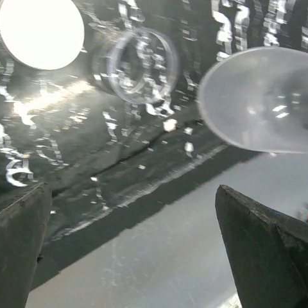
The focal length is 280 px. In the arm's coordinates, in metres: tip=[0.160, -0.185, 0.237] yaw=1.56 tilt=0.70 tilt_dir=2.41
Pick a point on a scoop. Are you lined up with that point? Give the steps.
Scoop: pixel (281, 99)
Going straight down, the gripper lands at: (44, 112)
Error right in the picture ≈ 0.079 m
Error up in the picture ≈ 0.046 m
Picture right, in the arm's axes = (cos(yaw), sin(yaw)) = (cos(1.56), sin(1.56)) = (0.011, 1.000)
Picture up, in the arm's axes = (-sin(yaw), cos(yaw)) = (-1.000, 0.011)
Move = error right * picture right + error up * picture up = 0.079 * (0.011, 1.000) + 0.046 * (-1.000, 0.011) = (-0.045, 0.080) m
New position = tip + move = (0.160, -0.185) + (-0.045, 0.080) = (0.115, -0.105) m
Length of the move = sqrt((-0.045)^2 + 0.080^2) = 0.092 m
Lined up (within 0.02 m)? 0.092 >= 0.02, so no
